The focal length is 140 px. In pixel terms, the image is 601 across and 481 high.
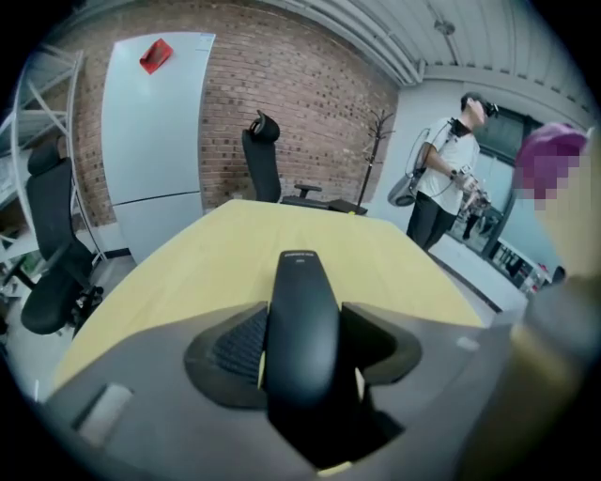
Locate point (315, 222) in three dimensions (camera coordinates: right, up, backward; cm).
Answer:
(3.6, 3.6, -38.8)

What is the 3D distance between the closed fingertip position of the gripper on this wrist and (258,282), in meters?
0.099

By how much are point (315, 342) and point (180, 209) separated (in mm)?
865

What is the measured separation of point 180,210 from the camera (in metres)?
0.610

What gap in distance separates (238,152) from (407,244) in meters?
1.359

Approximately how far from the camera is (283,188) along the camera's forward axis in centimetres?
149.2

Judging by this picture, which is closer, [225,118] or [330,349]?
[330,349]

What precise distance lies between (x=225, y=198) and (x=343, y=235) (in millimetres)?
1267

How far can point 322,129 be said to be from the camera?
1.330 m

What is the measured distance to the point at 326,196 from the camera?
1.874 meters

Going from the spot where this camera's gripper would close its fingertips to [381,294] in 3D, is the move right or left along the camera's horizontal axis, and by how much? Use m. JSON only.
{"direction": "right", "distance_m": 0.109}

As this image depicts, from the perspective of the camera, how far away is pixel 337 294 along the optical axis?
0.591ft

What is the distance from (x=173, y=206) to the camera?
0.575m

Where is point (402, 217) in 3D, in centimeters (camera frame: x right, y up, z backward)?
(164.7, 29.4, -206.5)

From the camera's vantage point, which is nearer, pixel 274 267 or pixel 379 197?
pixel 274 267

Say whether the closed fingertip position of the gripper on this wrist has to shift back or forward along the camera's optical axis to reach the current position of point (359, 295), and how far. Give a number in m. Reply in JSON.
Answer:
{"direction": "forward", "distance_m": 0.072}

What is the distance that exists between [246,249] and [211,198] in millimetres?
1234

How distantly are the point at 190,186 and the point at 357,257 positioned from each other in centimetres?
79.8

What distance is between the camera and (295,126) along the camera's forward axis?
119.0 cm

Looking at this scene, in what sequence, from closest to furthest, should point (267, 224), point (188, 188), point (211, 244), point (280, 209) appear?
point (211, 244)
point (267, 224)
point (280, 209)
point (188, 188)

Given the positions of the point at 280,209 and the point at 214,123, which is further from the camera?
the point at 214,123

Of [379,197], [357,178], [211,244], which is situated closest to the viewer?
[211,244]

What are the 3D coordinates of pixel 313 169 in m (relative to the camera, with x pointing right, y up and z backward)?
(0.118, 0.759, -1.550)

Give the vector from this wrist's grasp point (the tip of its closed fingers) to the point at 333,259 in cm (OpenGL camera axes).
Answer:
(4.7, 0.9, -13.8)

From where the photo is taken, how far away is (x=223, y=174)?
111.2 cm

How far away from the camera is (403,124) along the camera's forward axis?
164.4 centimetres

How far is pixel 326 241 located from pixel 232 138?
1261 millimetres
